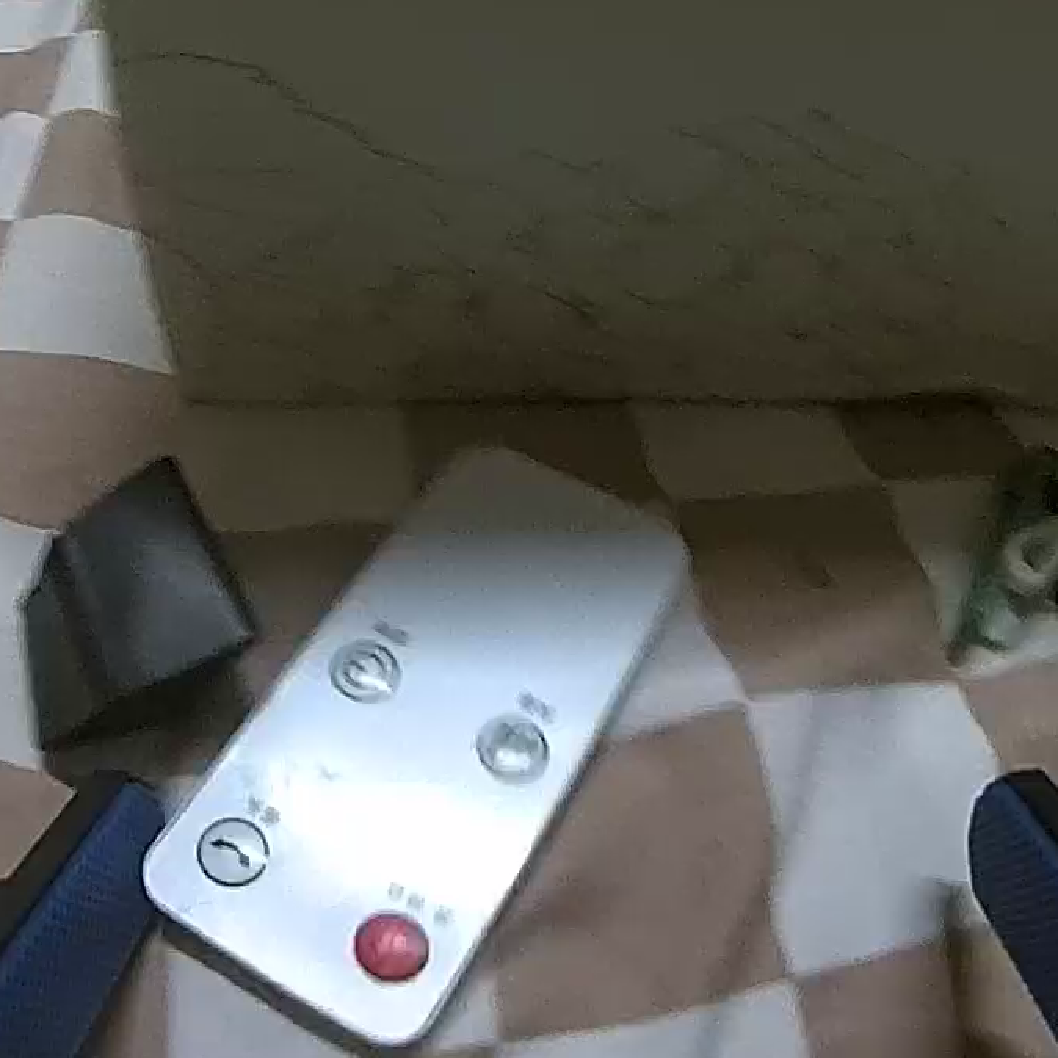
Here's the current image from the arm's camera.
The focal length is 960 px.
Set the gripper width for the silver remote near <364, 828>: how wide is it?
The silver remote near <364, 828>: about 38 mm.
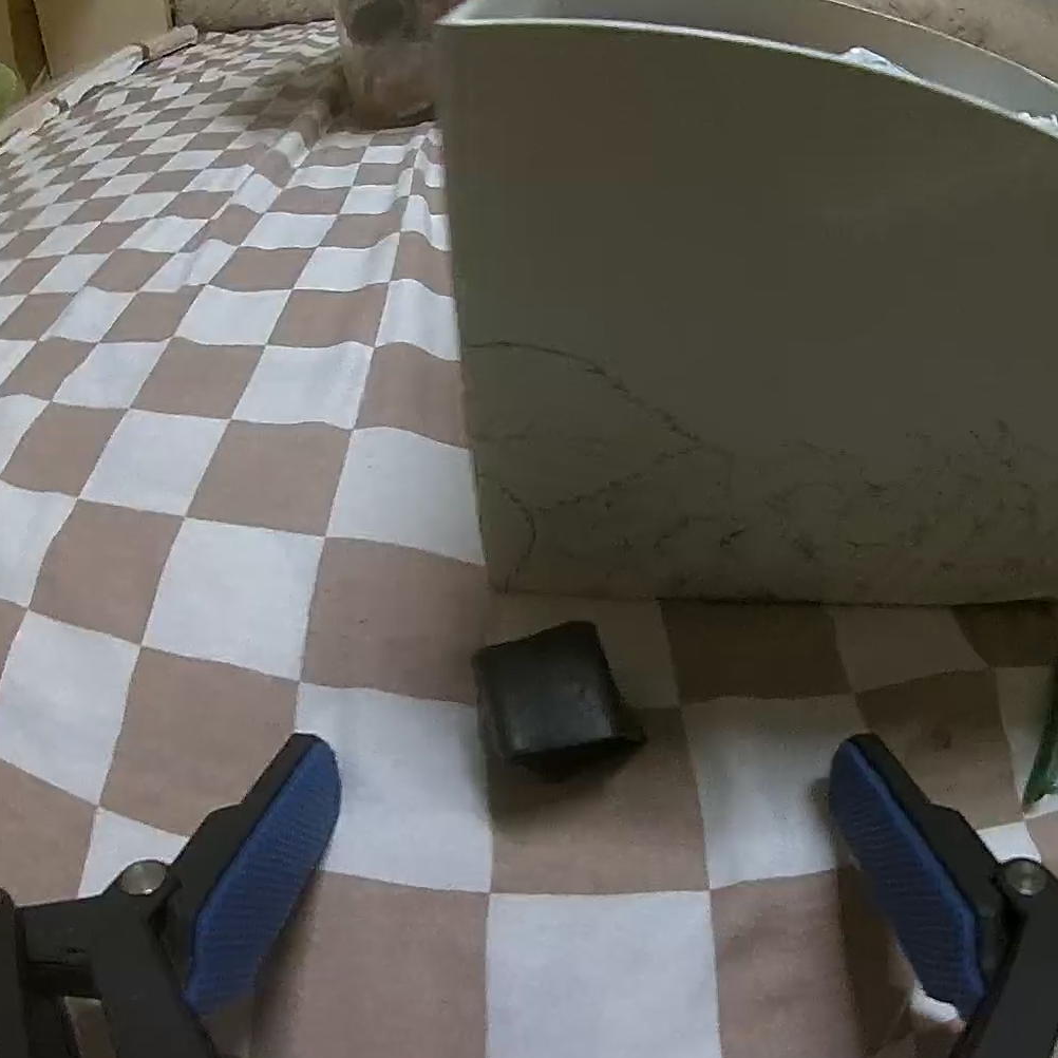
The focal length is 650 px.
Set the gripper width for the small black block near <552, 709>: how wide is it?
The small black block near <552, 709>: about 24 mm.
